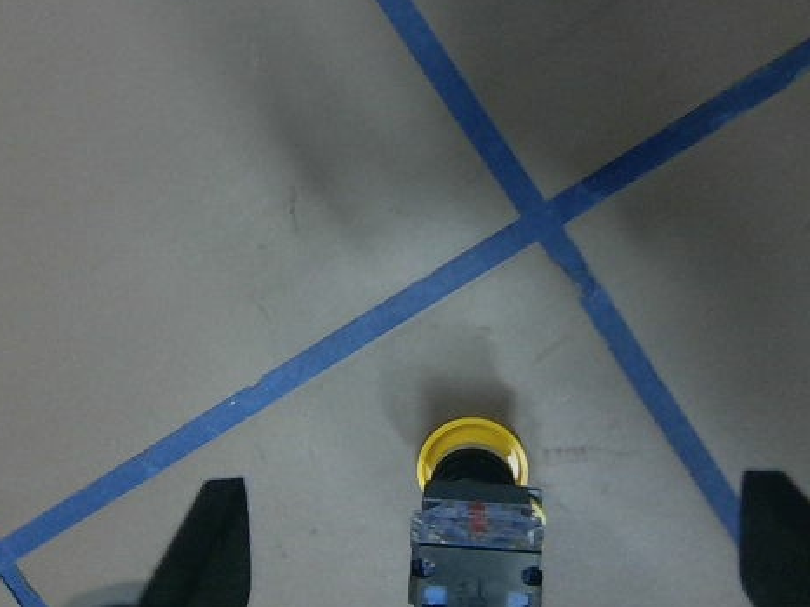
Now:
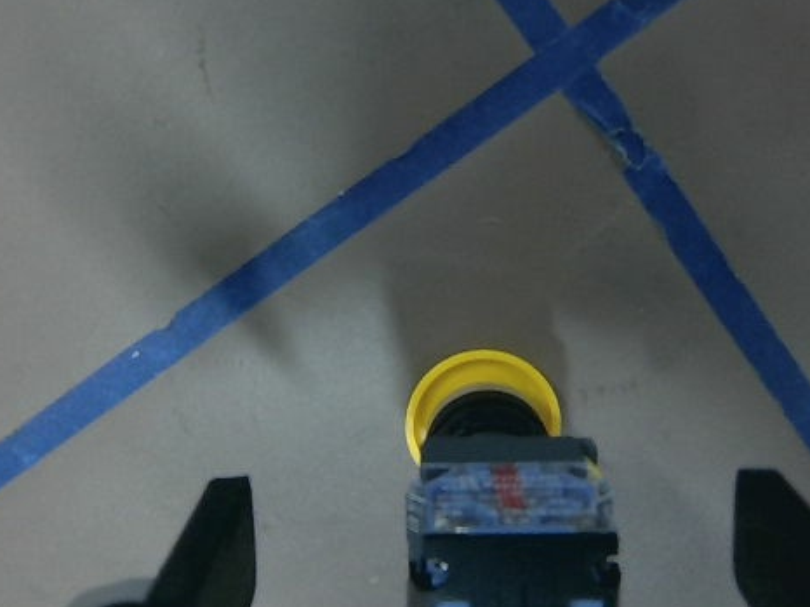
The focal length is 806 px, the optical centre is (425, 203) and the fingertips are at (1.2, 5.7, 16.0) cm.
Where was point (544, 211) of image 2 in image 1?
[523, 323]
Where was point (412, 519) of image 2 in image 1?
[414, 533]
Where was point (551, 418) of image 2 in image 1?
[521, 470]
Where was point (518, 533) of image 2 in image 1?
[479, 547]
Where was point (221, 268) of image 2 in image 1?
[296, 348]
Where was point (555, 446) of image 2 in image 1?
[512, 492]
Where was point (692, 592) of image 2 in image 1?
[622, 604]
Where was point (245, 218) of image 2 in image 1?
[315, 315]
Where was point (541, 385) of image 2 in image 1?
[515, 446]
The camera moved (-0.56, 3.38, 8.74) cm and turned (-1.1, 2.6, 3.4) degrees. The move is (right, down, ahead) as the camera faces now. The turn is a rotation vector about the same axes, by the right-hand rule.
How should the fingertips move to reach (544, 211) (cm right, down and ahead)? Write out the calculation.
Match in image 1: (523, 323)
Lens distortion: small
With the camera's turn undone = (523, 323) rotated by (1.1, -2.6, -3.4) degrees = (492, 302)
Parallax in y = 302 - 211 = 91 px
Pixels from centre = 302 - 203 = 99 px
Depth = (focal length × move down - pixels from centre × move ahead) / parallax = (806 × 3.38 - 99 × 8.74) / 91 = (2724.28 - 865.26) / 91 = 1859.02 / 91 = 20.4 cm
Right of the camera = (x - centre x) × depth / focal length = (544 - 425) × 20.4 / 806 = 3.0 cm
Down from the camera = (y - centre y) × depth / focal length = (211 - 203) × 20.4 / 806 = 0.2 cm
From the fingertips = (right, down, depth) - fingertips = (3.0, 0.2, 20.4) - (1.2, 5.7, 16.0) = (1.8, -5.5, 4.4) cm
If I closed now, would that point be between the fingertips? no
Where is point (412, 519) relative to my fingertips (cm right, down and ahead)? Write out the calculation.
Match in image 1: (414, 533)
Lens distortion: small
With the camera's turn undone = (414, 533) rotated by (1.1, -2.6, -3.4) degrees = (397, 517)
Parallax in x = 397 - 412 = -15 px
Pixels from centre = 397 - 425 = -28 px
Depth = (focal length × move right - pixels from centre × move ahead) / parallax = (806 × (-0.56) - (-28) × 8.74) / (-15) = (-451.36 - (-244.72)) / (-15) = -206.64 / (-15) = 13.8 cm
Right of the camera = (x - centre x) × depth / focal length = (412 - 425) × 13.8 / 806 = -0.2 cm
Down from the camera = (y - centre y) × depth / focal length = (519 - 203) × 13.8 / 806 = 5.4 cm
From the fingertips = (right, down, depth) - fingertips = (-0.2, 5.4, 13.8) - (1.2, 5.7, 16.0) = (-1.4, -0.3, -2.2) cm
If I closed now, would that point be between the fingertips? yes
